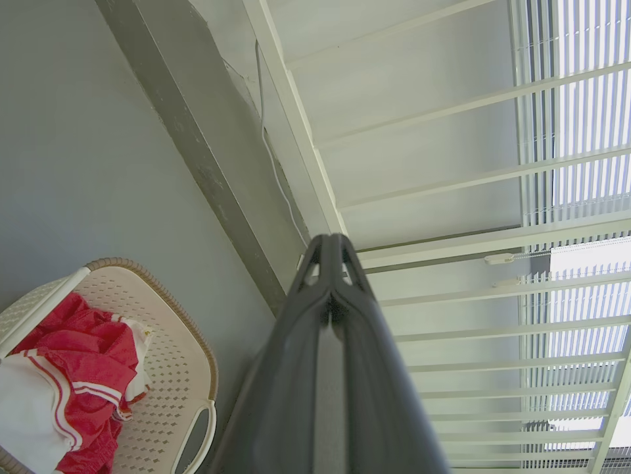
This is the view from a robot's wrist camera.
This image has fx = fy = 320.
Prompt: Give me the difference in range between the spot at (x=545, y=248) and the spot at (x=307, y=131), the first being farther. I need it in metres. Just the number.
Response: 0.161

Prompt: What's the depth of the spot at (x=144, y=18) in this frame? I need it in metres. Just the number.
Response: 0.571

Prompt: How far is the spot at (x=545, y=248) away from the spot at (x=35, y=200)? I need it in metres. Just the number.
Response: 1.176

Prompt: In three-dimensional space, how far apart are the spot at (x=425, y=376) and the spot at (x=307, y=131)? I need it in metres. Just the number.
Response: 1.066

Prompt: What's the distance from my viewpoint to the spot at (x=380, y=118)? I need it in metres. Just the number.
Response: 0.958

